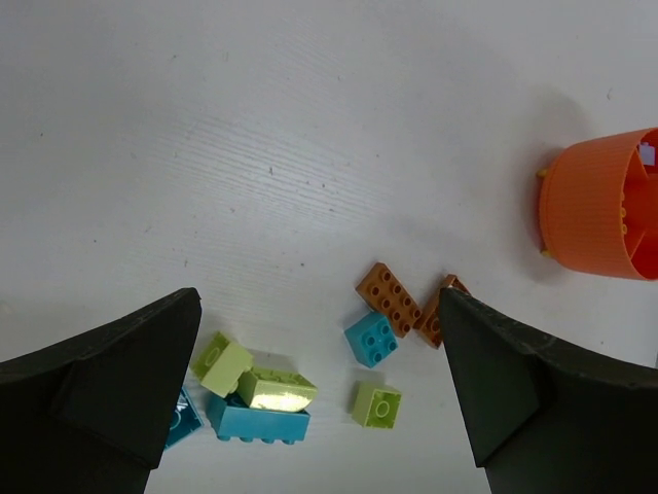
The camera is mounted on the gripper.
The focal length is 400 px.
If a person has spotted the lime brick at <377, 404>, is looking rightward in the picture the right advice for finding the long teal brick at <258, 422>?
=> No.
To widen the gap between the lime brick at <377, 404> and the long teal brick at <258, 422> by moving only the long teal brick at <258, 422>, should it be shoved right or left in the image?
=> Left.
